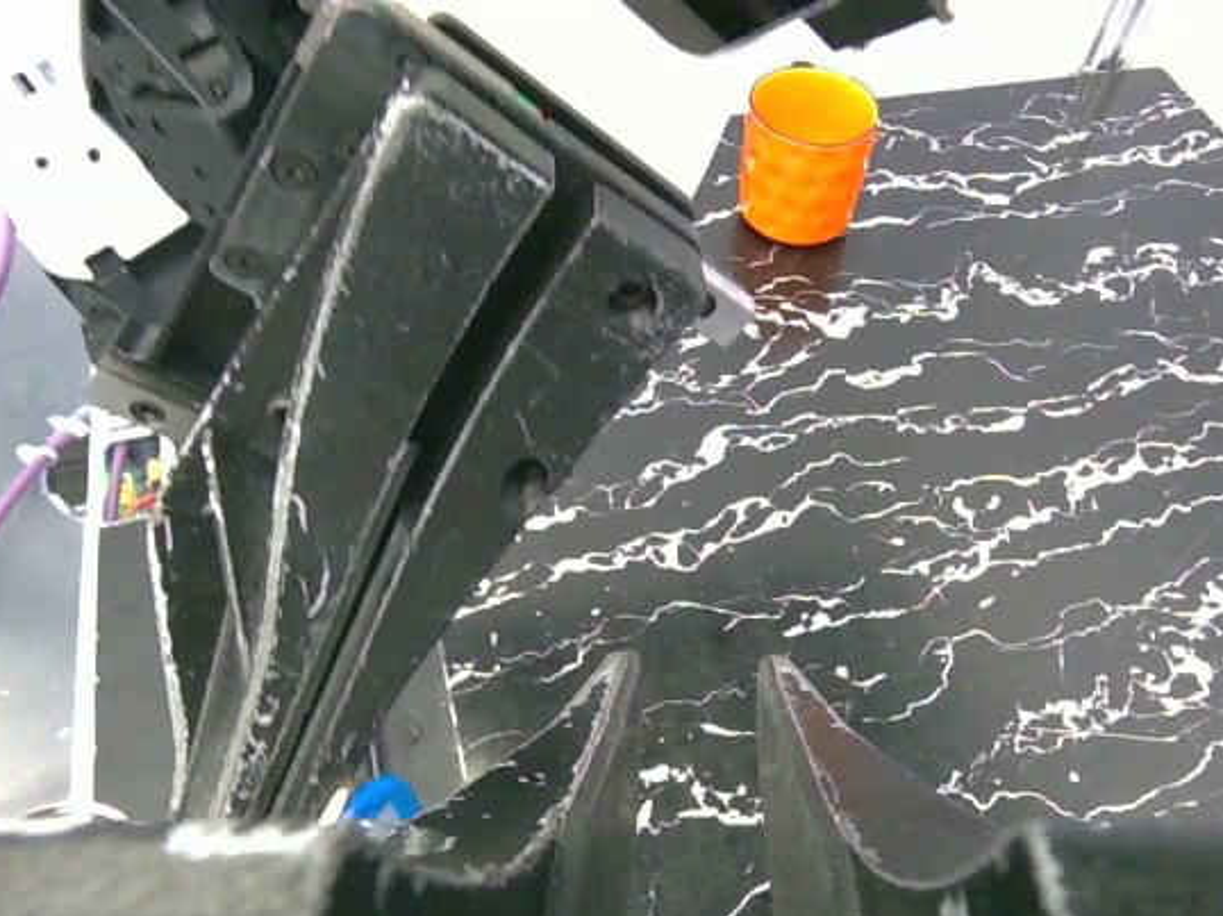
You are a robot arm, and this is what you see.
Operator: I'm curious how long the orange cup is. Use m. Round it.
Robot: Around 0.11 metres.
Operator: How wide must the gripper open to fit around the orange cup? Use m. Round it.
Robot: Around 0.08 metres.
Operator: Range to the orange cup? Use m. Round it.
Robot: Around 0.61 metres.
